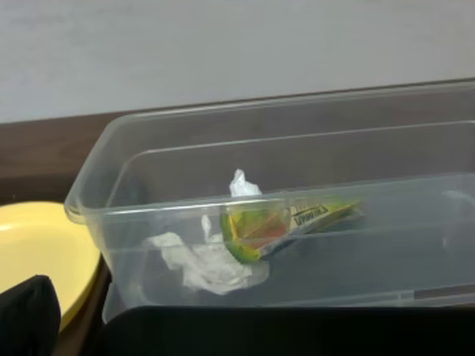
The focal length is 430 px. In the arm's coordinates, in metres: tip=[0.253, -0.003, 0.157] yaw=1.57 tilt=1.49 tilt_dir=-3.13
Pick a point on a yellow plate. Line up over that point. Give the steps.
Yellow plate: pixel (13, 242)
Going straight down, the gripper lands: below the picture
Error right in the picture ≈ -0.242 m
Error up in the picture ≈ 0.228 m
Picture right, in the arm's axes = (cos(yaw), sin(yaw)) = (cos(1.57), sin(1.57)) = (0.001, 1.000)
Picture up, in the arm's axes = (-sin(yaw), cos(yaw)) = (-1.000, 0.001)
Move = error right × picture right + error up × picture up = -0.242 × (0.001, 1.000) + 0.228 × (-1.000, 0.001) = (-0.228, -0.242) m
Target = tip + move = (0.253, -0.003) + (-0.228, -0.242) = (0.025, -0.245) m
Distance to move = √((-0.228)² + (-0.242)²) = 0.332 m
Already lined up (within 0.02 m)? 0.332 ≥ 0.02, so no
